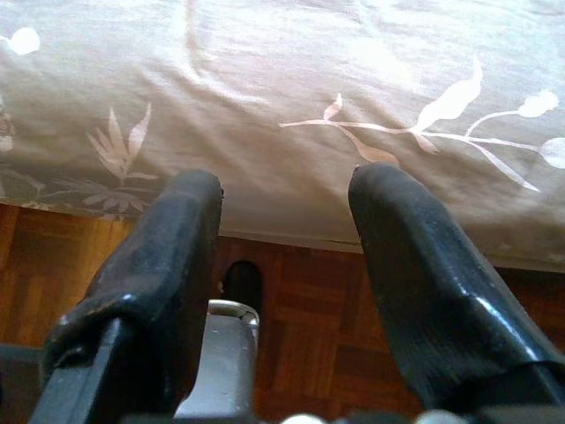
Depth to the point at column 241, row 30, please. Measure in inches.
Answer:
Roughly 10 inches from the viewpoint.
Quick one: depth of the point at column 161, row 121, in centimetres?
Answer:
Somewhere near 27 centimetres.
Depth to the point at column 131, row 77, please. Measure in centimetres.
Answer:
That's 26 centimetres.
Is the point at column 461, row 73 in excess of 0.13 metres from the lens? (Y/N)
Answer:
Y.
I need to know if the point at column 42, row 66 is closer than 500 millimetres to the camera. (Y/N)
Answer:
Y.
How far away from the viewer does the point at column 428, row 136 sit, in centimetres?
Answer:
26 centimetres from the camera.
